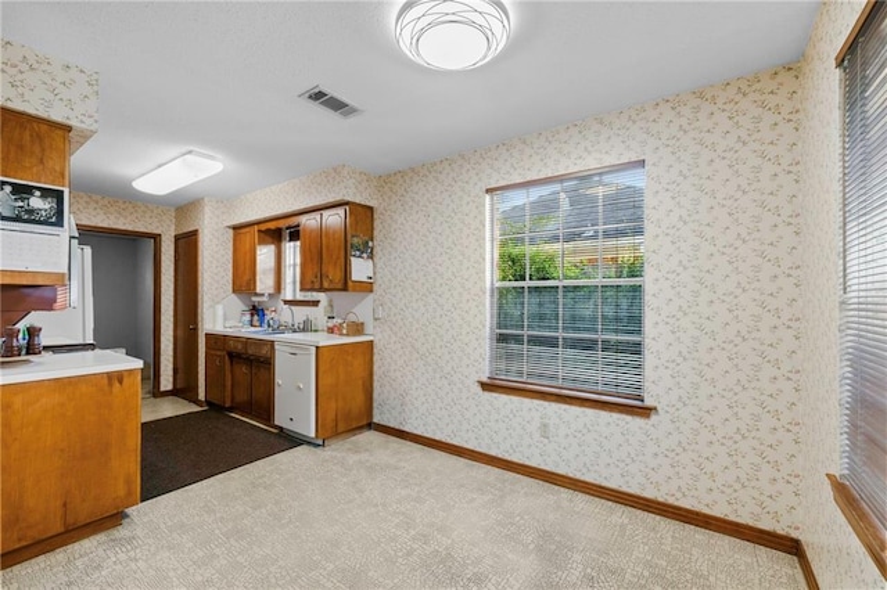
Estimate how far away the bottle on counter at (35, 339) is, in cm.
266.8
